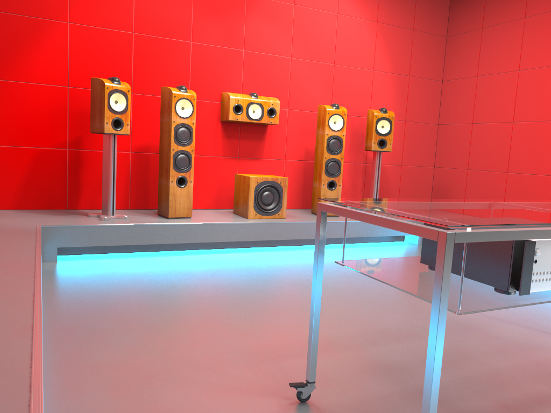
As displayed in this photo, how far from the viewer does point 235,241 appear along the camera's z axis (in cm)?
402

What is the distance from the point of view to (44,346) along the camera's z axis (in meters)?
1.92

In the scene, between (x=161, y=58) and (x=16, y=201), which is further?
(x=161, y=58)

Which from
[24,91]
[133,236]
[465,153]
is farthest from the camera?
[465,153]

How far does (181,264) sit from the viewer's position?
336 centimetres

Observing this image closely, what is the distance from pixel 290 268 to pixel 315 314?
1.89 meters

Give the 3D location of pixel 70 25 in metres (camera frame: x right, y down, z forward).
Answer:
(-1.63, -1.44, 3.79)

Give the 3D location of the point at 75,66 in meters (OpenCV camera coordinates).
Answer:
(-1.61, -1.13, 3.85)

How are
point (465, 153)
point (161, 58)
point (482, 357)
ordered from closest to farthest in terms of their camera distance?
point (482, 357) < point (161, 58) < point (465, 153)

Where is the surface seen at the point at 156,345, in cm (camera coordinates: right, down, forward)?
(-50, 58, 199)

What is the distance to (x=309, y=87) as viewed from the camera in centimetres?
480

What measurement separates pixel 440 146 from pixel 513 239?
185 inches

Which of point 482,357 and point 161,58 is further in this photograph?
point 161,58

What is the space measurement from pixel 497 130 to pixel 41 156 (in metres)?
4.30

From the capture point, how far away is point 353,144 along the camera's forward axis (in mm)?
5123

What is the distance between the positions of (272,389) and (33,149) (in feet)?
10.0

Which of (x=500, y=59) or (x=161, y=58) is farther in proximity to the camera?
(x=500, y=59)

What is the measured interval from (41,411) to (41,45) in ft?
11.3

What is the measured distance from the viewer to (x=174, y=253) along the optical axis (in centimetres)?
370

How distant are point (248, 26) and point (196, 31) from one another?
20.2 inches

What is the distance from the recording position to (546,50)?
4411mm

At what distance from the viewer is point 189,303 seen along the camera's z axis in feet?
8.36

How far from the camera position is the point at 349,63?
16.3ft
